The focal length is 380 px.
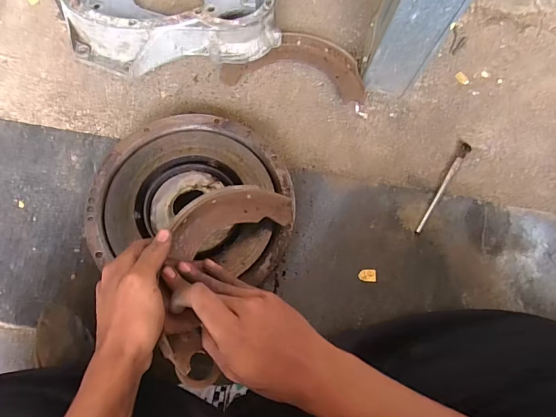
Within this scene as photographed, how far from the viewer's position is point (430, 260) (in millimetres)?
551

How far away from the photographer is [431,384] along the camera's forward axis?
35.0 centimetres

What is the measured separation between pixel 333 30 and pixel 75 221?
1.716 feet

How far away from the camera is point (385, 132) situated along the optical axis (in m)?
0.609

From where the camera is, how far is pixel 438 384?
0.348 m

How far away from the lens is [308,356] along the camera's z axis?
320 millimetres

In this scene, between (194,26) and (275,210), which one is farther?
(194,26)

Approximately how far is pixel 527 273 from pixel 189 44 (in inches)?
23.31

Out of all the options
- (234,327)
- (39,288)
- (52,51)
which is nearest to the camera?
(234,327)

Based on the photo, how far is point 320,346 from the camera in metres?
0.329

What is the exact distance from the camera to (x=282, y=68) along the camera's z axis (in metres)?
0.638

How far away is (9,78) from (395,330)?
0.689 m

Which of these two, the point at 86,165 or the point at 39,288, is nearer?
the point at 39,288

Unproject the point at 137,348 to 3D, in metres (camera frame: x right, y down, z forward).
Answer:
(-0.115, 0.114, 0.304)

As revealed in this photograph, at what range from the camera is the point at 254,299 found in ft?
1.096

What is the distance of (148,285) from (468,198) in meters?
0.484

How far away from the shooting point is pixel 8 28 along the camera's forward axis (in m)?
0.631

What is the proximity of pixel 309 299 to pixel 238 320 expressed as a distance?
224 millimetres

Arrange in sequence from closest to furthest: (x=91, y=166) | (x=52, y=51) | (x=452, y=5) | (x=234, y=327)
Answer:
(x=234, y=327) < (x=452, y=5) < (x=91, y=166) < (x=52, y=51)

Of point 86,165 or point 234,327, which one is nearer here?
point 234,327

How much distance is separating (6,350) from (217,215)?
337mm

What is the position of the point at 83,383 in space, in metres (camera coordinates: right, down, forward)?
(-0.153, 0.138, 0.292)

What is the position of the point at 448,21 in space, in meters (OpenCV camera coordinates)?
(0.205, -0.226, 0.471)
